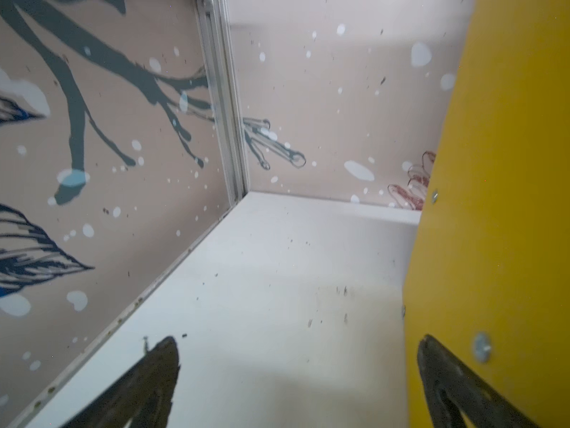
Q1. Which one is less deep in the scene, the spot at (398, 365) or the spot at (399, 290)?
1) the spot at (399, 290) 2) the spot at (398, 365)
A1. 2

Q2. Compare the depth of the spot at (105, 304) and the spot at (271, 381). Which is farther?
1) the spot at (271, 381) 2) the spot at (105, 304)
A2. 2

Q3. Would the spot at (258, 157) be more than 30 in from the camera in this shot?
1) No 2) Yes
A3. 1

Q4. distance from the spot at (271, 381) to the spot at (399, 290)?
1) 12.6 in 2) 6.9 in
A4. 2

